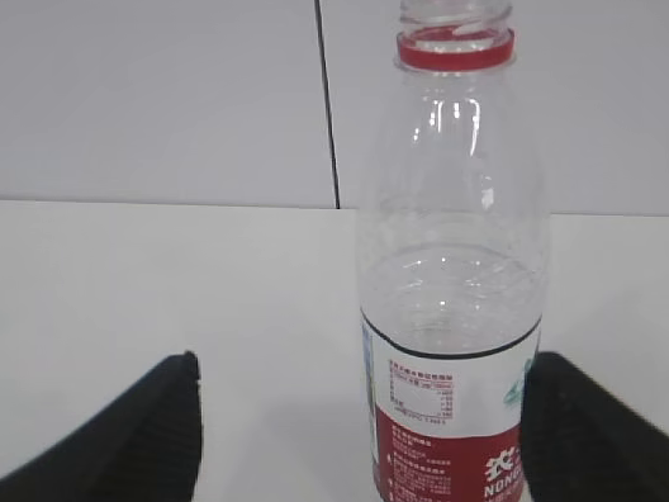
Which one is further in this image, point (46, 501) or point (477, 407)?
point (477, 407)

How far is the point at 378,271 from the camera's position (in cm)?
19.3

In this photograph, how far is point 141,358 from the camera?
399mm

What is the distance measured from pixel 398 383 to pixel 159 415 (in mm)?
117

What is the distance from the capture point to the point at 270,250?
49.1 cm

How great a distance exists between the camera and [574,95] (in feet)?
1.409

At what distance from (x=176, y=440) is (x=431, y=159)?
0.102 metres

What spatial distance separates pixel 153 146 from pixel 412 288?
411mm

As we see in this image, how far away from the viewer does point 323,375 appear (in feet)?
1.208

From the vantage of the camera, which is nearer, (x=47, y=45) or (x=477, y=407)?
(x=477, y=407)

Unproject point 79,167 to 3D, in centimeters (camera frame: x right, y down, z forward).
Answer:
(-23.0, -7.5, 57.6)

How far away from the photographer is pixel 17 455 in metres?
0.344

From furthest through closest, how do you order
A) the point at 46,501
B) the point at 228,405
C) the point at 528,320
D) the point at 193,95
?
the point at 193,95 > the point at 228,405 > the point at 528,320 > the point at 46,501

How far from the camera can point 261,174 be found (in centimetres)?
53.3

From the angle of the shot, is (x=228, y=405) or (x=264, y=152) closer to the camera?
(x=228, y=405)

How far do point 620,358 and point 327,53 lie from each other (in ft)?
0.942

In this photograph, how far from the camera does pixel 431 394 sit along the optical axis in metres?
0.199

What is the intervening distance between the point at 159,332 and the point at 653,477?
1.242 ft

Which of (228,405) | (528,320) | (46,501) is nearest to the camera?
(46,501)

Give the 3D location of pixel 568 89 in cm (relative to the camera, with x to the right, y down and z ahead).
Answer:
(16.3, -11.3, 42.8)

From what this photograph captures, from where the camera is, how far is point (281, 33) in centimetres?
45.8

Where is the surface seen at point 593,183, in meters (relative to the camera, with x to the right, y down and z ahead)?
(0.195, -0.051, 0.462)

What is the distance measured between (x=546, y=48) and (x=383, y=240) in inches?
11.62
